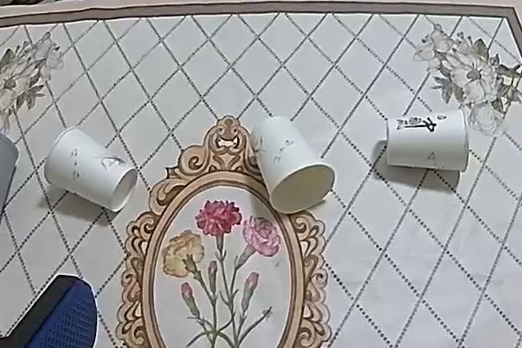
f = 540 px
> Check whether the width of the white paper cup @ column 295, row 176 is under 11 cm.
yes
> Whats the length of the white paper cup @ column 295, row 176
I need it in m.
0.104 m
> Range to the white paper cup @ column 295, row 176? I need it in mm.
541 mm
